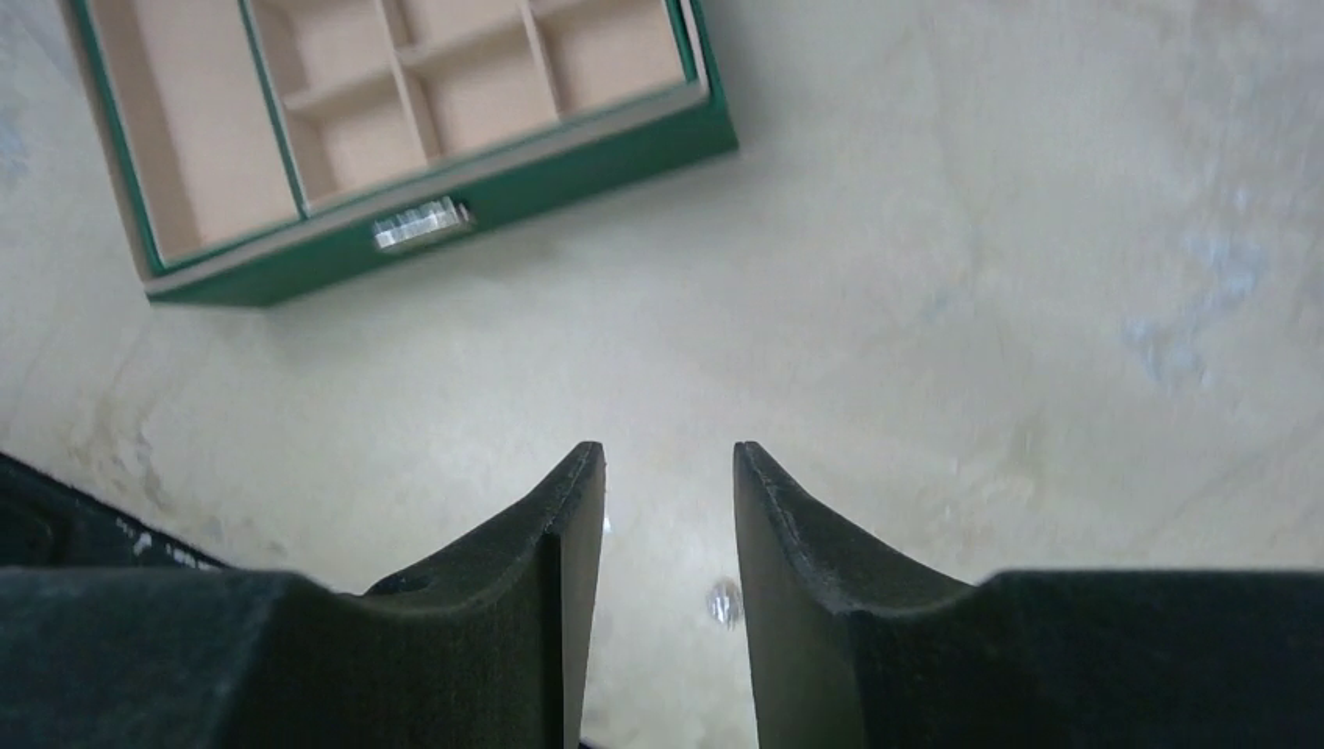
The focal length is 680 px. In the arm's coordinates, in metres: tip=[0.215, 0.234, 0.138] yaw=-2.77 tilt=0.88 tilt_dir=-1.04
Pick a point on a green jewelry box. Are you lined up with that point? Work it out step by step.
Green jewelry box: pixel (338, 133)
Spot straight below the gripper: (730, 412)
Offset right in the image ≈ -0.139 m
Offset up in the image ≈ 0.106 m
Image right, in the arm's axes = (cos(yaw), sin(yaw)) = (cos(-2.77), sin(-2.77)) = (-0.932, -0.363)
Image up, in the arm's axes = (-sin(yaw), cos(yaw)) = (0.363, -0.932)
Move = offset right * image right + offset up * image up = -0.139 * (-0.932, -0.363) + 0.106 * (0.363, -0.932) = (0.168, -0.048) m
Target = tip + move = (0.215, 0.234) + (0.168, -0.048) = (0.383, 0.186) m
Length of the move = sqrt(0.168^2 + (-0.048)^2) = 0.175 m
Lined up (within 0.02 m)? 0.175 >= 0.02, so no
